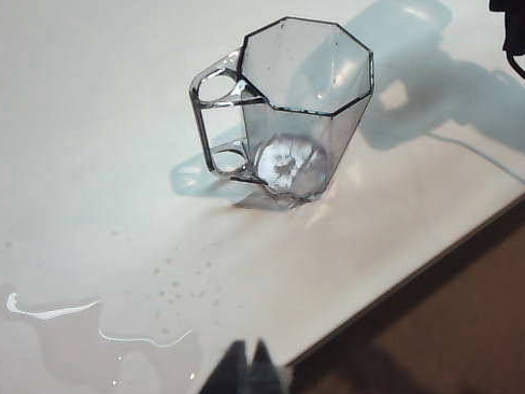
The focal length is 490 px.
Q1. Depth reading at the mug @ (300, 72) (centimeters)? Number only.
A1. 33

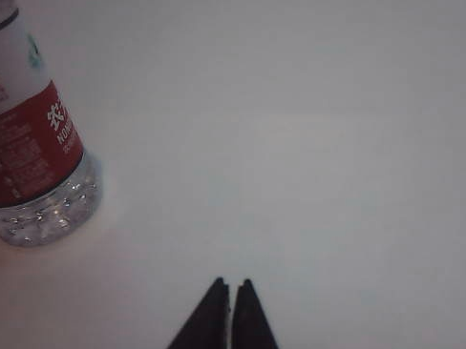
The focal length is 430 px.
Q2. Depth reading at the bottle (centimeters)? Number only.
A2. 23

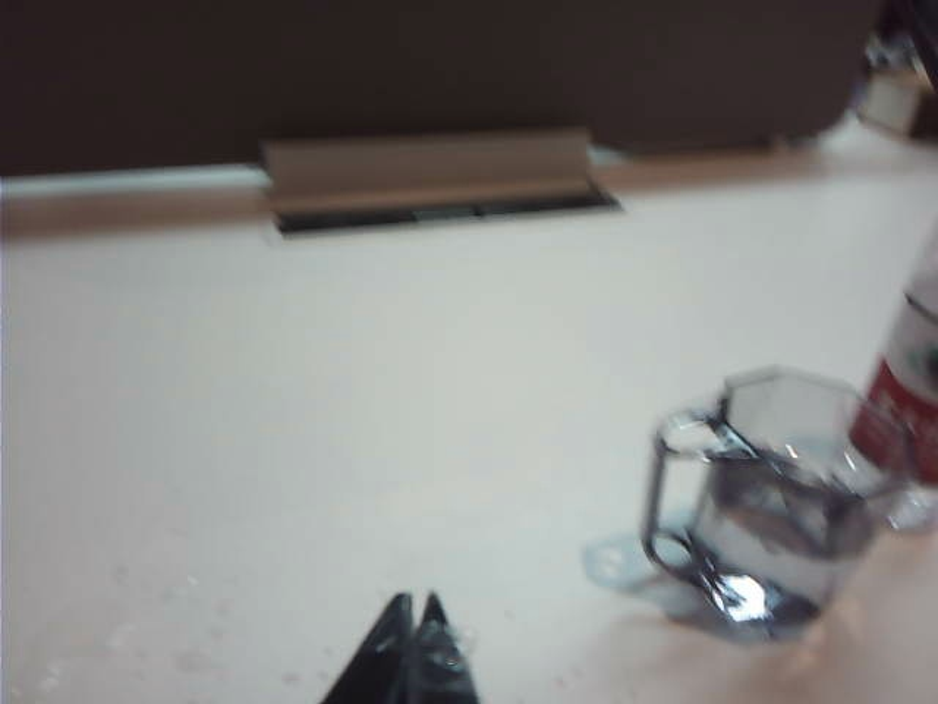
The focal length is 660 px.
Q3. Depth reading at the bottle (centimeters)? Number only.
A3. 35

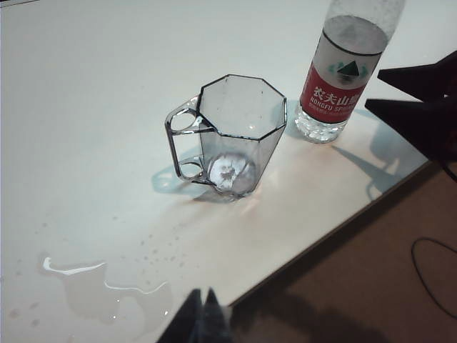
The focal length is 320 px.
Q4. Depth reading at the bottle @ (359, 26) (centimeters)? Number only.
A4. 30

